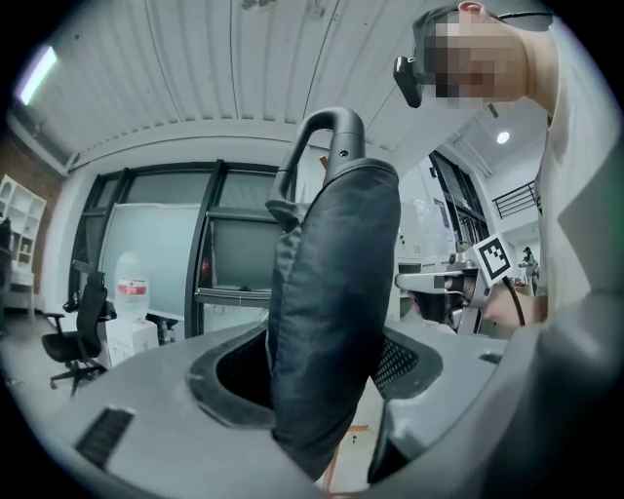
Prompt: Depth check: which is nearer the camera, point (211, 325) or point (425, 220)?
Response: point (425, 220)

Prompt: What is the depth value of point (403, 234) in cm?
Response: 93.2 centimeters

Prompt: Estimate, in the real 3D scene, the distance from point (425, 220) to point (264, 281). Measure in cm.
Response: 166.3 centimeters

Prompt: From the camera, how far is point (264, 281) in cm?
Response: 149.0 centimeters

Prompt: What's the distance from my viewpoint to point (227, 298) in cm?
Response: 119.4 centimeters

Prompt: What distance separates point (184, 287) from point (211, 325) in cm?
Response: 48.5 centimeters

